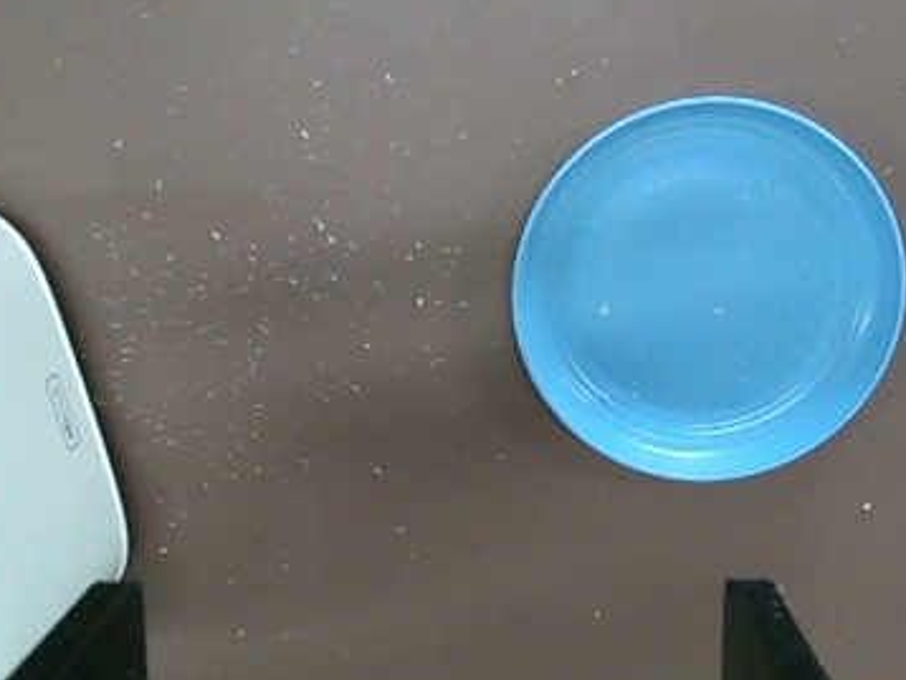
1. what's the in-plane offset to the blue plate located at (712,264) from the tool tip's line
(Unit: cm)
12.0 to the right, then 1.5 up
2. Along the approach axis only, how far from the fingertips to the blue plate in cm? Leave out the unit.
34.5
